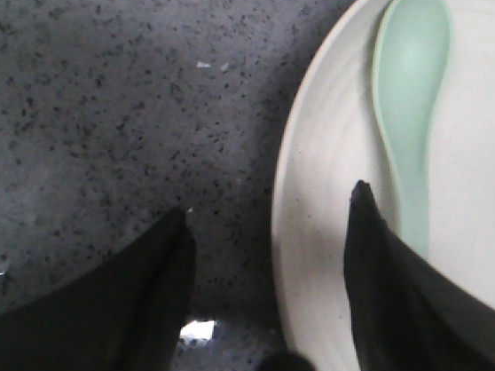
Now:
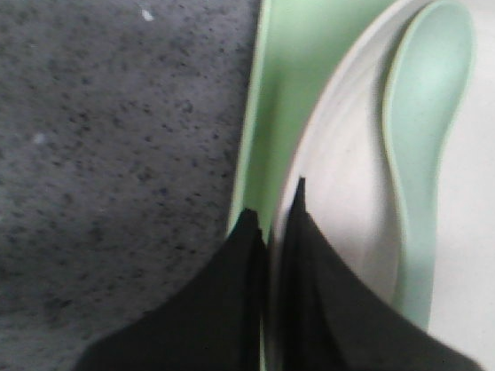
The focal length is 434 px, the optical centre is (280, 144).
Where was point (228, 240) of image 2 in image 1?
on the gripper
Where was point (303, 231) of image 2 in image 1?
on the gripper
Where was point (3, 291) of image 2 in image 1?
out of view
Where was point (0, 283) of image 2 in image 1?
out of view
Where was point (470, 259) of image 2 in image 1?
out of view
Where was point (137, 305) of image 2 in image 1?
out of view
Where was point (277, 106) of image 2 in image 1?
out of view
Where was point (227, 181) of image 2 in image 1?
out of view
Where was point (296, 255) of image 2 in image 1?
on the gripper
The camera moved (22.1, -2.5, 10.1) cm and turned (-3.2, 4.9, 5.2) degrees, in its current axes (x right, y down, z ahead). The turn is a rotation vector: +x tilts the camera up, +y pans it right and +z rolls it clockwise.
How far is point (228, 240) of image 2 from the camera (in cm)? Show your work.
In image 1: it moves with the camera, so can't triangulate
Estimated depth ~ 10.3 cm
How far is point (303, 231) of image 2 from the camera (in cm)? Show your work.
In image 1: it moves with the camera, so can't triangulate
Estimated depth ~ 10.4 cm
